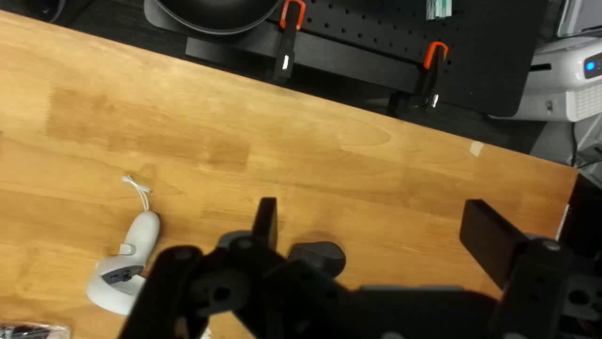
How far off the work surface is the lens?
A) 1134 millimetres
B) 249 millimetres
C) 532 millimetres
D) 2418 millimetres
C
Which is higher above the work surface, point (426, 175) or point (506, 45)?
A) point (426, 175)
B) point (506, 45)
B
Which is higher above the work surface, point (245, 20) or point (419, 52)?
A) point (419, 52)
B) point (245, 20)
B
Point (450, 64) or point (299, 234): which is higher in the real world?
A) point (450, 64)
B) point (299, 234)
A
